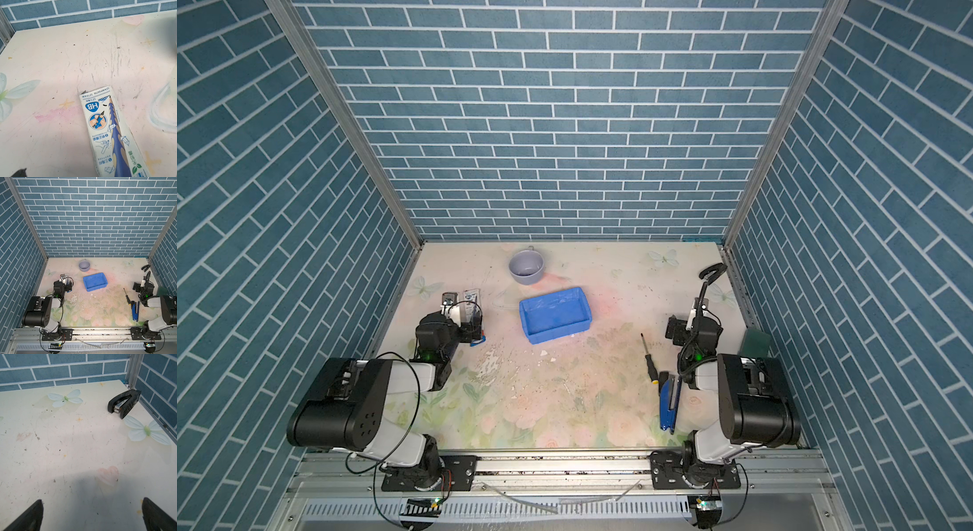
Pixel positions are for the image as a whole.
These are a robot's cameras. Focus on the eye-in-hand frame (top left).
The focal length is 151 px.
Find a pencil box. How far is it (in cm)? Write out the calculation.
Location: (109, 138)
Edge pixels: (95, 163), (137, 145)
Apparent size = √((137 − 95)² + (163 − 145)²) = 46 px
Real size ≈ 4.8 cm
Distance = focal length × real size / apparent size = 151 × 4.8 / 46 = 15.8 cm
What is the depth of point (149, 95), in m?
0.219
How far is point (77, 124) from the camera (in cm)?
20.7
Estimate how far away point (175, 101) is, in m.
0.207
